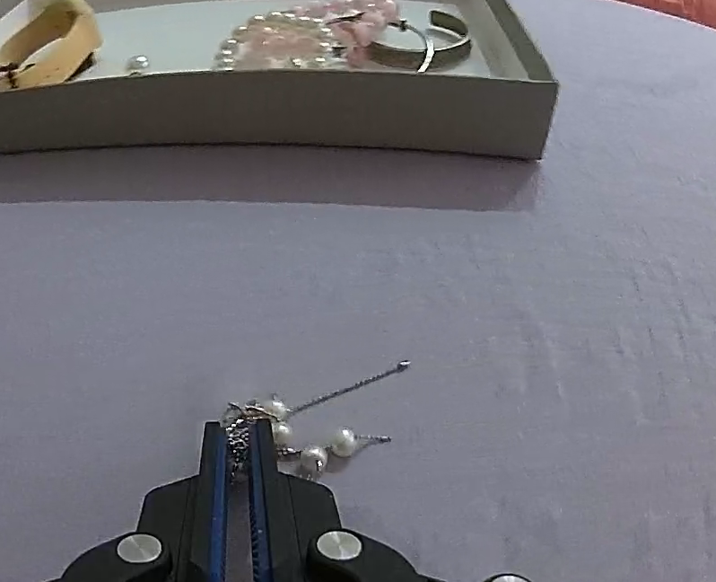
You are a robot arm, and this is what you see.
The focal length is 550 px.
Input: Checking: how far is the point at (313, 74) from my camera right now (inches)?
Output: about 7.3in
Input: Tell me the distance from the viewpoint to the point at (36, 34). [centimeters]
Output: about 25.8cm
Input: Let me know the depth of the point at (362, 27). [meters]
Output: about 0.246m
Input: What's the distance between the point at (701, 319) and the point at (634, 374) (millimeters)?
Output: about 41mm
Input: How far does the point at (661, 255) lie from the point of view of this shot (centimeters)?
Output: about 18.1cm
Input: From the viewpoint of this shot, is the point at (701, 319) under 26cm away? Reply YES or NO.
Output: YES
